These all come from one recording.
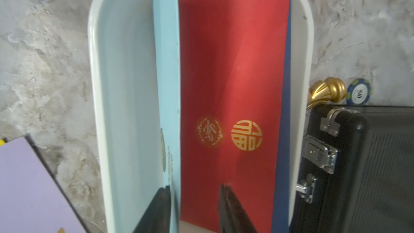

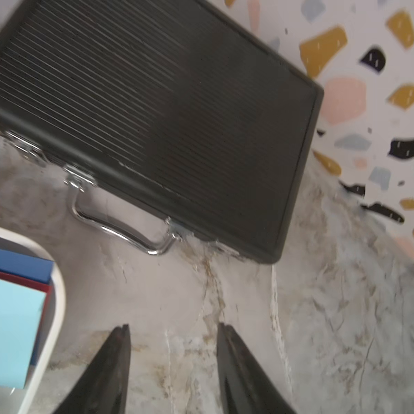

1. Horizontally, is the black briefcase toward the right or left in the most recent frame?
left
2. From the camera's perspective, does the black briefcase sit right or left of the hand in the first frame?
right
